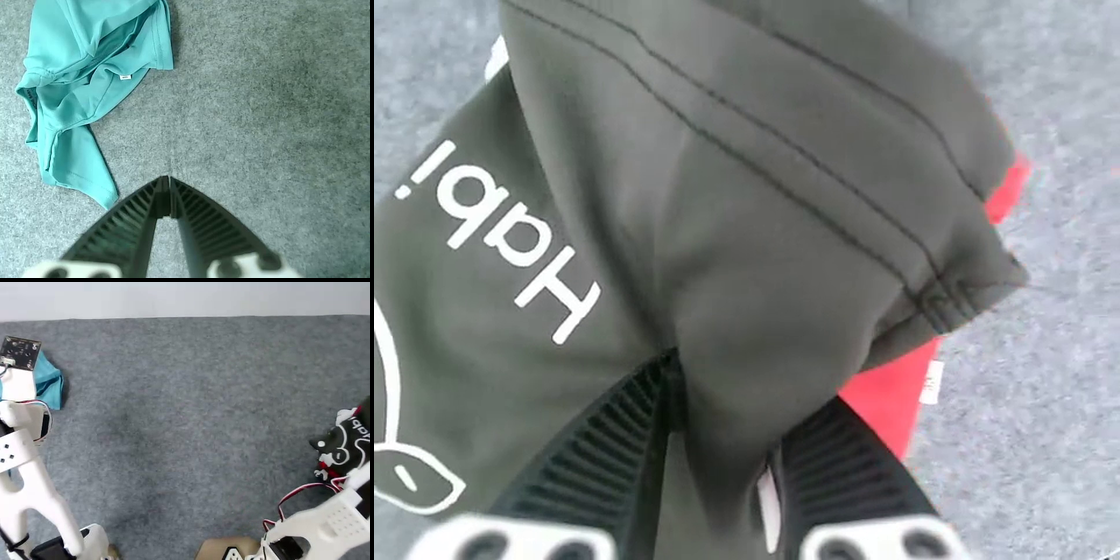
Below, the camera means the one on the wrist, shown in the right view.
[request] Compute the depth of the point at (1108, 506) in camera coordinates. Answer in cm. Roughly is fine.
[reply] 28 cm.
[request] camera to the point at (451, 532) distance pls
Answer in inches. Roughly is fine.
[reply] 3 in.
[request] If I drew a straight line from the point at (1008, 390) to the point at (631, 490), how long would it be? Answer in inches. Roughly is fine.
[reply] 9 in.
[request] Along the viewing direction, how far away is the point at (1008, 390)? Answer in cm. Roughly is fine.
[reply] 26 cm.
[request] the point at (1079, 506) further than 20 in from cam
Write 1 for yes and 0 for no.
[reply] 0
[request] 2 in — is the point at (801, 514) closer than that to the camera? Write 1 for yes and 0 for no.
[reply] 0
